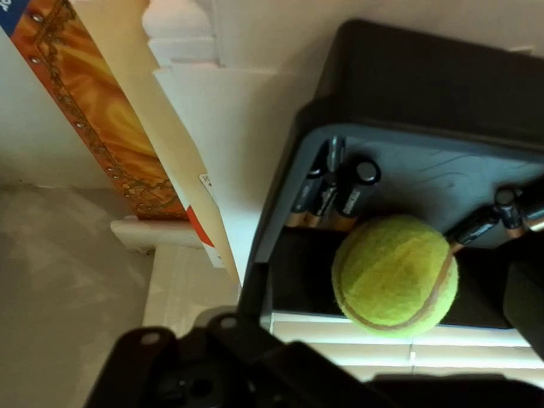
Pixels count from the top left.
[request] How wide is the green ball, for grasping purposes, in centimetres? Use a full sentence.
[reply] Width-wise, the green ball comes in at 6.2 cm.
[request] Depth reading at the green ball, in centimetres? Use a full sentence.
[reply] The green ball lies at roughly 20.4 cm from the camera.
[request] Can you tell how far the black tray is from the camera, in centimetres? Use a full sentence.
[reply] The black tray sits 11.4 cm from the camera.
